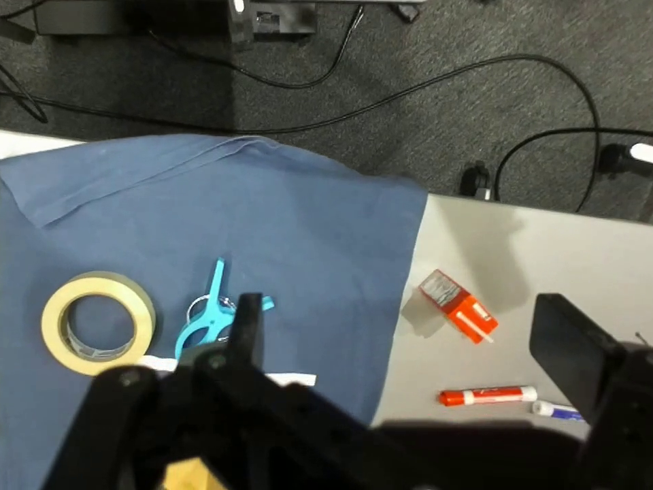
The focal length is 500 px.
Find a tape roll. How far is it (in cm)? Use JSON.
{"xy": [84, 359], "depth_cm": 54.7}
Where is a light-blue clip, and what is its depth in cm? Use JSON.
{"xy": [213, 318], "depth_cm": 55.0}
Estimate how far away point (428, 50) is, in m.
1.215
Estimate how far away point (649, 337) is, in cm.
62.5
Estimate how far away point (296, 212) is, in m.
0.549
